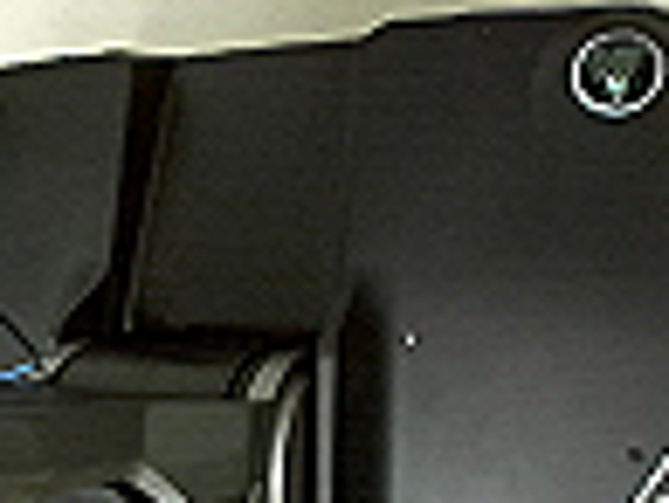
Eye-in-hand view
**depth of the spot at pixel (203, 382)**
roughly 36.0 centimetres

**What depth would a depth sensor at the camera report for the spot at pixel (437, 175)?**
roughly 41.0 centimetres

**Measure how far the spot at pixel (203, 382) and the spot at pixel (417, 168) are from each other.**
roughly 19.2 centimetres

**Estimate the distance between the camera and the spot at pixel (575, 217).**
roughly 38.4 centimetres

